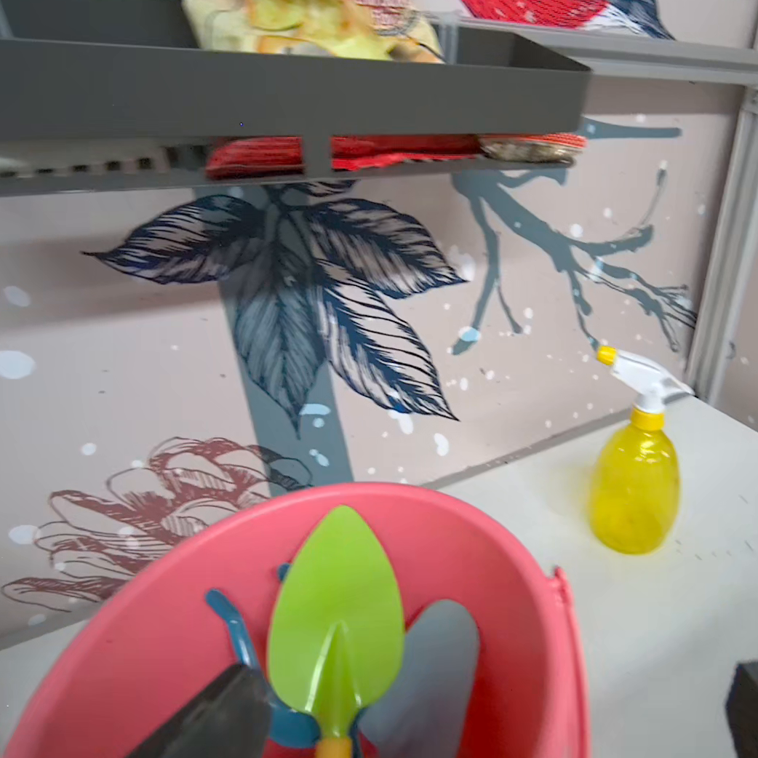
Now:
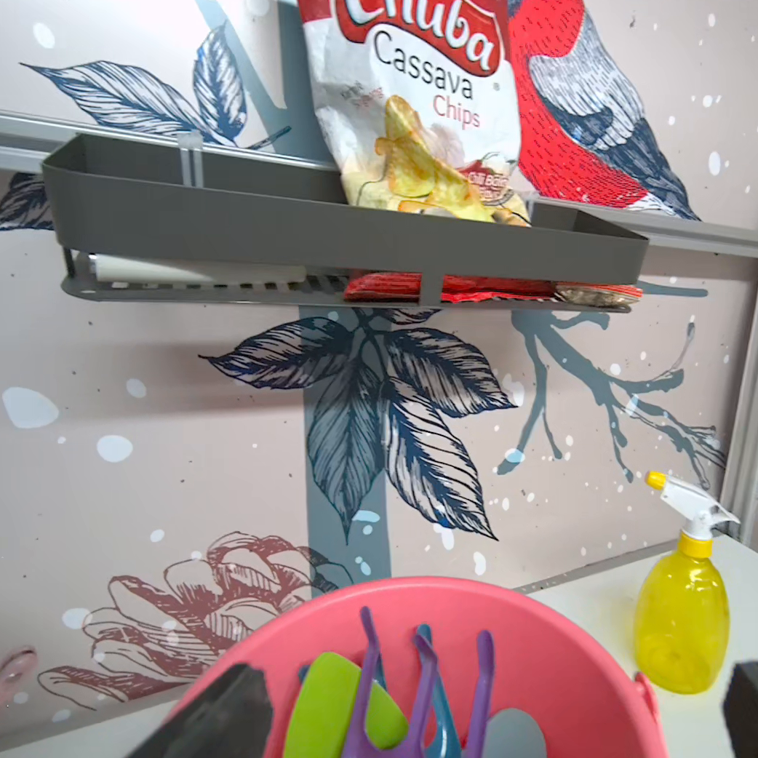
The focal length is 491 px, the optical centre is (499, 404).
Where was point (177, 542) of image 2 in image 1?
[113, 453]
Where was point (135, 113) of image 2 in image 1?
out of view
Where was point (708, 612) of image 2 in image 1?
[660, 479]
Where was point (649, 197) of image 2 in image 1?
[610, 10]
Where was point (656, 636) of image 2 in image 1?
[612, 503]
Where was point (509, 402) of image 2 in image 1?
[458, 277]
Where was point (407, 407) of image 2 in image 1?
[341, 291]
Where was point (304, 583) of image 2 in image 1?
[259, 480]
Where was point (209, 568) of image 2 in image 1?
[155, 475]
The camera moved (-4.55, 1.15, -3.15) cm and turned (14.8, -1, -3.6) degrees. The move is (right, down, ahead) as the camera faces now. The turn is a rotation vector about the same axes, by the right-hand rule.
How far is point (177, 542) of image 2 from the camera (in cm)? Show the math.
Same point in image 1: (113, 453)
Lens distortion: small, but non-square pixels can throw off triangulation
Depth by eye: about 45.3 cm
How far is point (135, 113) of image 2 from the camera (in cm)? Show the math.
Same point in image 1: out of view, so can't triangulate
Depth by eye: about 37.2 cm
